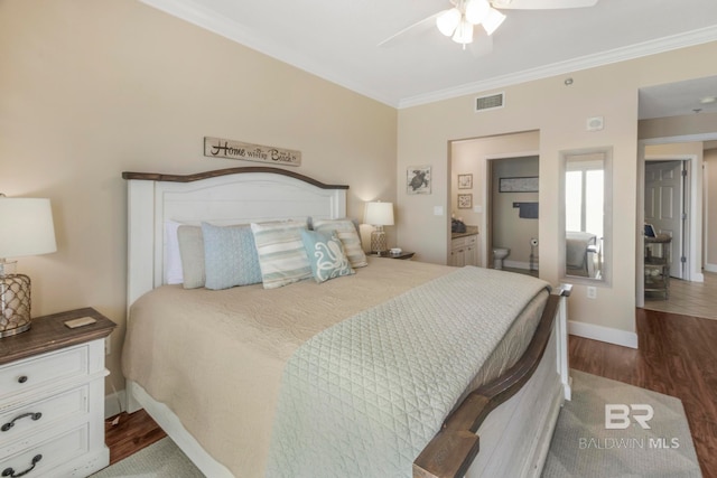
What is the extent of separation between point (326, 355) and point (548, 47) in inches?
126

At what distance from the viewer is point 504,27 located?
2518 mm

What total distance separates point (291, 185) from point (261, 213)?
15.7 inches

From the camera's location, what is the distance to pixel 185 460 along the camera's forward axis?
1666 mm

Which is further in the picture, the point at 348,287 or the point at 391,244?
the point at 391,244

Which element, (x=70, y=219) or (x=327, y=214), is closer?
(x=70, y=219)

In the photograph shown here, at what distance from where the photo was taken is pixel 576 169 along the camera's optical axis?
3230mm

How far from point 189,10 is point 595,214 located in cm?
376

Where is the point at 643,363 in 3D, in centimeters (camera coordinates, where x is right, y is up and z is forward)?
(231, -101, 270)

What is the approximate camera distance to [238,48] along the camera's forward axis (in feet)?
8.34

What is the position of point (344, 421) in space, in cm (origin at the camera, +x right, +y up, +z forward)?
(-4, -49, 90)

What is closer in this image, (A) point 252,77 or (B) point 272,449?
(B) point 272,449

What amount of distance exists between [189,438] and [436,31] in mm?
3038

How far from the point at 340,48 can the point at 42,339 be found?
276 cm

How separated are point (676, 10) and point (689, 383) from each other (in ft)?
8.58

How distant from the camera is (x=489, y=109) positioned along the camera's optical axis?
3.63m

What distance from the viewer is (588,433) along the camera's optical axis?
1.87 m

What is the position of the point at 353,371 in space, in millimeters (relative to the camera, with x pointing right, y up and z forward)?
(-15, -382, 965)

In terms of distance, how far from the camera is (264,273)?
2010 millimetres

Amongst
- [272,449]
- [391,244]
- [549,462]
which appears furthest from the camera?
[391,244]

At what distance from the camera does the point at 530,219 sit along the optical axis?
6480 millimetres

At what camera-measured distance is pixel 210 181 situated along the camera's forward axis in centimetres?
234

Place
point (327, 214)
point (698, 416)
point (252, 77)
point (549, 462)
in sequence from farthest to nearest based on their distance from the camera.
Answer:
point (327, 214), point (252, 77), point (698, 416), point (549, 462)
